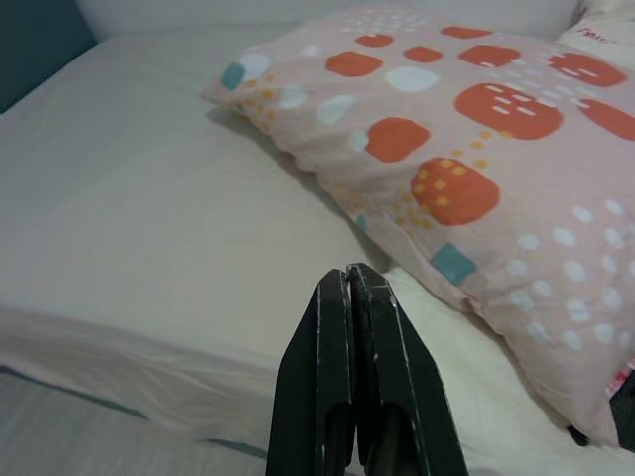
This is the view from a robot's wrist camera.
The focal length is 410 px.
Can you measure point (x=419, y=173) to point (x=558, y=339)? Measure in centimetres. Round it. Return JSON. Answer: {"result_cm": 17}
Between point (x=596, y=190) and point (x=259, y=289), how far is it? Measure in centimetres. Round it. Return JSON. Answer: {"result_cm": 33}
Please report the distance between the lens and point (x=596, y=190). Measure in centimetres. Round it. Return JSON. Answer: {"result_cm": 31}
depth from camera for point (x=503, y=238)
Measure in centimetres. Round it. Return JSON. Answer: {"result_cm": 31}
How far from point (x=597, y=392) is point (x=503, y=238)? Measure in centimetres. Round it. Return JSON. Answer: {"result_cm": 12}
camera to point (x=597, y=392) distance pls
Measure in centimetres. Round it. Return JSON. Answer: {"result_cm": 29}
